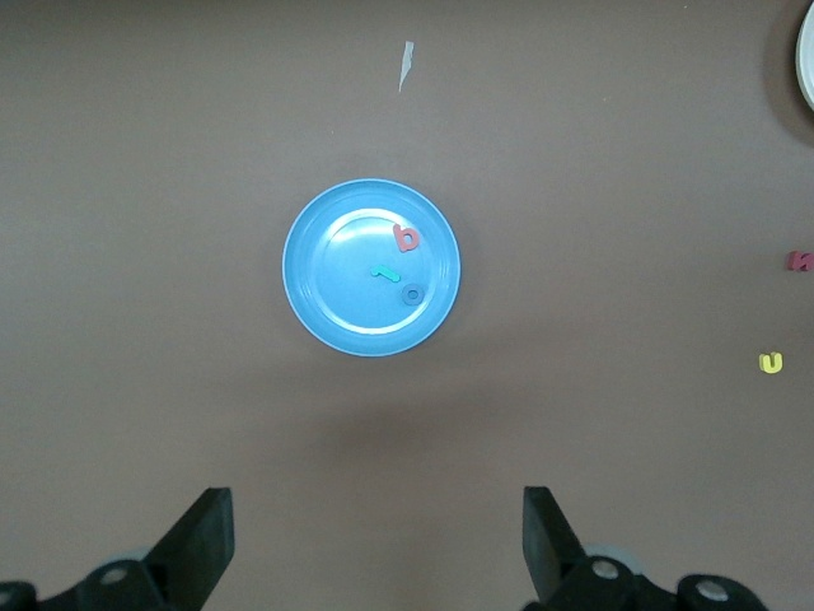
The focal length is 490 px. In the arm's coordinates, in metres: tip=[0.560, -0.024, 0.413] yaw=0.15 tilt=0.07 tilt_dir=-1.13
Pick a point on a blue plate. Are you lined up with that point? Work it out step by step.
Blue plate: at (372, 260)
Going straight down, the gripper lands at: (395, 310)
Gap right in the image ≈ -0.025 m
Gap up in the image ≈ 0.058 m
Image right, in the arm's axes = (cos(yaw), sin(yaw)) = (cos(0.15), sin(0.15)) = (0.989, 0.149)
Image up, in the arm's axes = (-sin(yaw), cos(yaw)) = (-0.149, 0.989)
Move = gap right × image right + gap up × image up = -0.025 × (0.989, 0.149) + 0.058 × (-0.149, 0.989) = (-0.033, 0.054) m
Target = tip + move = (0.560, -0.024) + (-0.033, 0.054) = (0.527, 0.030) m
Distance to move = √((-0.033)² + 0.054²) = 0.063 m
Lined up (within 0.02 m)? 0.063 ≥ 0.02, so no
